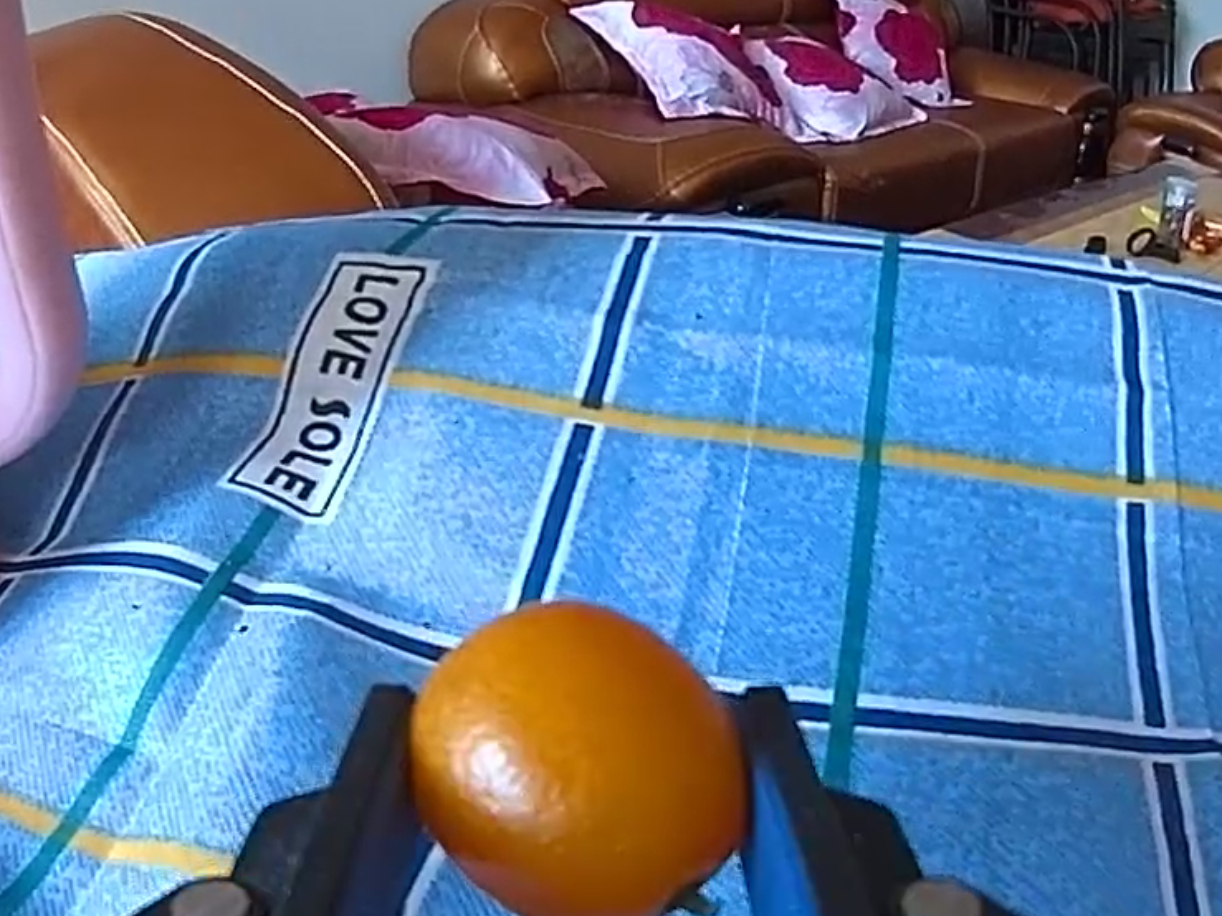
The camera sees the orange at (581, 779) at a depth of 9.5 centimeters.
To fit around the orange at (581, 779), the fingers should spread 3.2 centimeters.
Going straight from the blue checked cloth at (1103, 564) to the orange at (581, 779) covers 20.2 centimeters.
